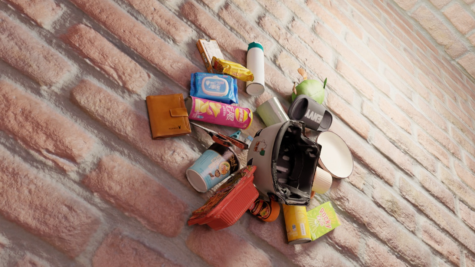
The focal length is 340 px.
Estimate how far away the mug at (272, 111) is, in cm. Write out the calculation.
Opposite edges: (270, 98), (284, 122)
True span: about 9.6 cm
Span in pixels = sqrt((284 - 270)^2 + (122 - 98)^2) = 28 px
Depth = focal length * true span / span in pixels = 340 * 9.6 / 28 = 116.6 cm
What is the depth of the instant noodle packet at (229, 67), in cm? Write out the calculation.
Opposite edges: (211, 61), (253, 76)
True span: about 15.0 cm
Span in pixels = sqrt((253 - 211)^2 + (76 - 61)^2) = 45 px
Depth = focal length * true span / span in pixels = 340 * 15.0 / 45 = 113.3 cm
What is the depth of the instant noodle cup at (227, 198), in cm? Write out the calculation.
Opposite edges: (190, 225), (254, 165)
True span: about 21.7 cm
Span in pixels = sqrt((254 - 190)^2 + (225 - 165)^2) = 88 px
Depth = focal length * true span / span in pixels = 340 * 21.7 / 88 = 83.8 cm
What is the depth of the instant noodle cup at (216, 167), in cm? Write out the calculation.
Opposite edges: (188, 181), (233, 150)
True span: about 14.8 cm
Span in pixels = sqrt((233 - 188)^2 + (181 - 150)^2) = 55 px
Depth = focal length * true span / span in pixels = 340 * 14.8 / 55 = 91.5 cm
